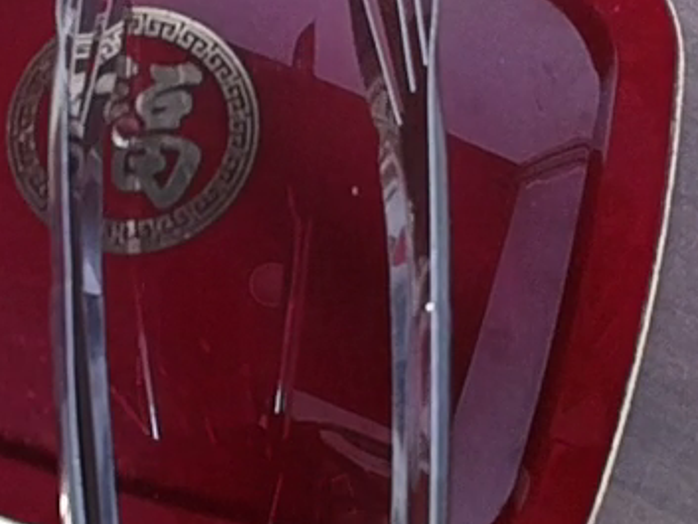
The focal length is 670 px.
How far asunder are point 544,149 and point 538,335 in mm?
45

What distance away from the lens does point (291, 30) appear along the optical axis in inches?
5.75

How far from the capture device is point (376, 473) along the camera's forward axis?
14.4 cm

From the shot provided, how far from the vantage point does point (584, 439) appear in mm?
143

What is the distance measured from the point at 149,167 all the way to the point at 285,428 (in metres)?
0.063

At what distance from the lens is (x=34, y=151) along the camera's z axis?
0.431 ft

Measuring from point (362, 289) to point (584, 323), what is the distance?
0.055m

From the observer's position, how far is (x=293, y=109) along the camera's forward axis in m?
0.145

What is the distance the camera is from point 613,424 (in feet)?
0.451

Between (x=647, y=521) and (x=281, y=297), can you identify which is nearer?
(x=281, y=297)

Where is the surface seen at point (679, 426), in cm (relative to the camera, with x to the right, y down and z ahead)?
(9.2, 4.3, 16.6)

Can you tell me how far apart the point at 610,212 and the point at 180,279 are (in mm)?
102

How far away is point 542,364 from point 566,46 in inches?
3.16

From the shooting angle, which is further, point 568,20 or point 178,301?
point 568,20

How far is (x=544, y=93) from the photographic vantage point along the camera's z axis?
6.30 inches

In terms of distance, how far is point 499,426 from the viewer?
0.498ft

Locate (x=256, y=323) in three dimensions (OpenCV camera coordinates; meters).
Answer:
(-0.020, 0.013, 0.140)

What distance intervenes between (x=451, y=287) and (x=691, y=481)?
0.093 metres

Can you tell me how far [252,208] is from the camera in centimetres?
14.1

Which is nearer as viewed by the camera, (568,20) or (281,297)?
(281,297)

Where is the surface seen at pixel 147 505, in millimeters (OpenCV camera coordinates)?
(-42, 51, 130)
